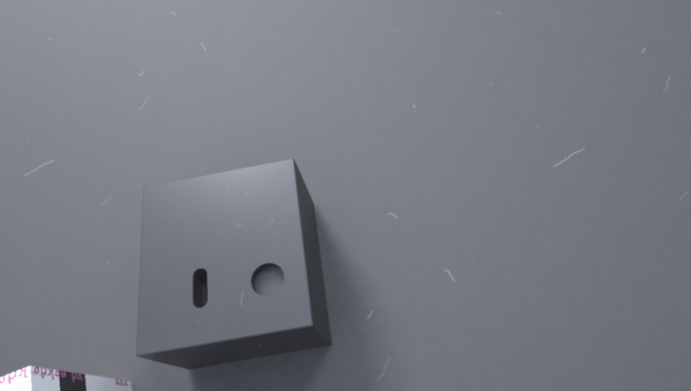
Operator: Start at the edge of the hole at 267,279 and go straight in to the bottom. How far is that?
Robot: 0.6 cm
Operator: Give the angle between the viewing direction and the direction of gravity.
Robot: 26°
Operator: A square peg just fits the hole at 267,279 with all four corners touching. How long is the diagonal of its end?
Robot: 1.6 cm
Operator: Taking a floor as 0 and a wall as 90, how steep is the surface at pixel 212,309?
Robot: 0°
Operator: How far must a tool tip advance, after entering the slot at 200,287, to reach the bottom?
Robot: 1.2 cm
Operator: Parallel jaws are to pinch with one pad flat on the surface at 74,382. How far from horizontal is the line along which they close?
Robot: 0°
